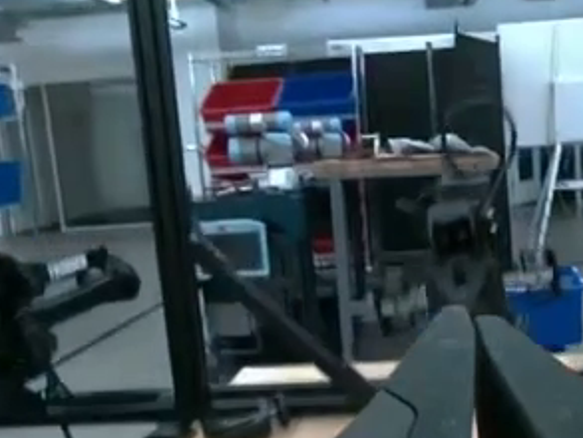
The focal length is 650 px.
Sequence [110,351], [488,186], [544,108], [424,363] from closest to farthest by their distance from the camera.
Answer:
[424,363]
[488,186]
[110,351]
[544,108]

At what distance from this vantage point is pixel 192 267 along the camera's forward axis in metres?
0.817

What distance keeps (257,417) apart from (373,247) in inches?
104.93

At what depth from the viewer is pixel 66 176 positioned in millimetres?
5707

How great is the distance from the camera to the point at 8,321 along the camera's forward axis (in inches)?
34.73

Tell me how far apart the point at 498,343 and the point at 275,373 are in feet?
2.944

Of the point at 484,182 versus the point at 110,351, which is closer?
the point at 484,182

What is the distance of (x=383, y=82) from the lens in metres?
4.201

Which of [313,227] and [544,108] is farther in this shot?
[544,108]

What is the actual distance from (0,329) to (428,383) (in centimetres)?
89.5

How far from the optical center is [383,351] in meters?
2.885

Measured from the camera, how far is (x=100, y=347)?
3.734 m

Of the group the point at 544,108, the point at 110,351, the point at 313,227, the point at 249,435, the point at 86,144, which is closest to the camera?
the point at 249,435

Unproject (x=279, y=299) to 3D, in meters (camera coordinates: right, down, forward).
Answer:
(-0.041, 0.364, 2.965)

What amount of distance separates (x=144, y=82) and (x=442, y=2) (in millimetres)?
4800

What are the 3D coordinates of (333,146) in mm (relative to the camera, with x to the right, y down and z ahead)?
(219, -360, 3224)

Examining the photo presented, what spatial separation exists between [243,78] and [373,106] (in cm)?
103.7

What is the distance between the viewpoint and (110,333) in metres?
4.032

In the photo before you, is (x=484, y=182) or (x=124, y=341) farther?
(x=124, y=341)

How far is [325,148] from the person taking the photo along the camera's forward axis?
124.51 inches

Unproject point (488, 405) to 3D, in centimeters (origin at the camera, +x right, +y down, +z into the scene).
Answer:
(2.6, 2.5, 8.2)

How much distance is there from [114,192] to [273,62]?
6.045ft

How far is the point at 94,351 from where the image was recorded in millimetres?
3705
